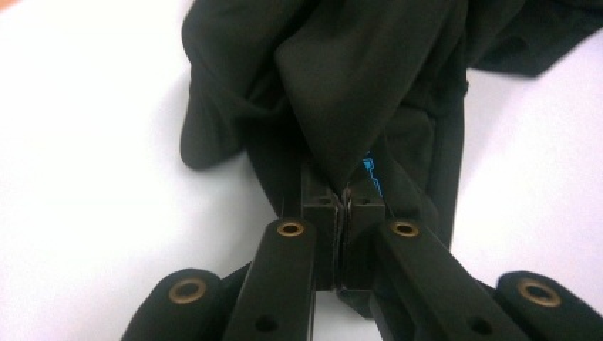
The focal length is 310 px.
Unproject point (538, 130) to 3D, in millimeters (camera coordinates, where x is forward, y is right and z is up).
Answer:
(185, 143, 25)

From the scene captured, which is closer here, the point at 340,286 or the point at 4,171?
the point at 340,286

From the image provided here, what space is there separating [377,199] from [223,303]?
0.153ft

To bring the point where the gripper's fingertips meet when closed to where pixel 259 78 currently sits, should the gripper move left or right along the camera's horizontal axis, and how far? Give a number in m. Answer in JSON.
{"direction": "left", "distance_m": 0.026}

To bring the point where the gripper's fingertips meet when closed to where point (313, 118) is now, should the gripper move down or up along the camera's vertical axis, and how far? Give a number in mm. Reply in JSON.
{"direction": "up", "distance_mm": 23}

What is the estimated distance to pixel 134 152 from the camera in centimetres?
17.8

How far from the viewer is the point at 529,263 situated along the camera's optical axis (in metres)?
0.147

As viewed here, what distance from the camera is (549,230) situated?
0.507 feet

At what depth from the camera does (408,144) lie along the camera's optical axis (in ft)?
0.570

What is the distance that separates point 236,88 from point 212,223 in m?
0.072

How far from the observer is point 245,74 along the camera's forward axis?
4.42 inches

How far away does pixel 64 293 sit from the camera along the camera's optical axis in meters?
0.141

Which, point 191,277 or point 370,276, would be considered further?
point 370,276

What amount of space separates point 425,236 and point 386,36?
55 mm

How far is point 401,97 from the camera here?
3.56 inches

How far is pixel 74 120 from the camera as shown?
0.628 feet

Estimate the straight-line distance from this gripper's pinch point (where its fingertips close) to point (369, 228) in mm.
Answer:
33

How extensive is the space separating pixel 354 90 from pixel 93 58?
0.217 metres

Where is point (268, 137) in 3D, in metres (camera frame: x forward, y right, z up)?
(0.144, -0.016, 0.016)

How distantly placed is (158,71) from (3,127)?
0.098 metres

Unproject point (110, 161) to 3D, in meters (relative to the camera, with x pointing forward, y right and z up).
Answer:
(0.176, -0.110, 0.005)

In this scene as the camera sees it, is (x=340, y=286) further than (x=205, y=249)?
No

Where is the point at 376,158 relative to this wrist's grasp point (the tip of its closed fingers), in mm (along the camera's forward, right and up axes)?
(10, 20, 12)

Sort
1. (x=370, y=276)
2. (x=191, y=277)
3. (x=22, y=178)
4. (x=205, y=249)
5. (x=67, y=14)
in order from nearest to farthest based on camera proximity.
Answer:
1. (x=191, y=277)
2. (x=370, y=276)
3. (x=205, y=249)
4. (x=22, y=178)
5. (x=67, y=14)

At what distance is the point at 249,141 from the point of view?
15.4 cm

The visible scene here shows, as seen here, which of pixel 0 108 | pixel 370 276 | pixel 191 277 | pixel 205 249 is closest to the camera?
pixel 191 277
